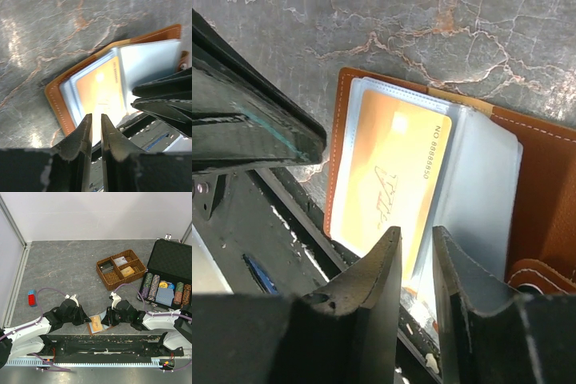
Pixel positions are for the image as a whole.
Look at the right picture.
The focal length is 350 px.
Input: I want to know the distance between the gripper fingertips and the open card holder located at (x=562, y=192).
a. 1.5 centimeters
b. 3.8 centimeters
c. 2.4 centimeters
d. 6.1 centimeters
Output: d.
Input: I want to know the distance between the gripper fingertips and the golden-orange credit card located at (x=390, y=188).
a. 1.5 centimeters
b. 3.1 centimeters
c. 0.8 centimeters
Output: b.
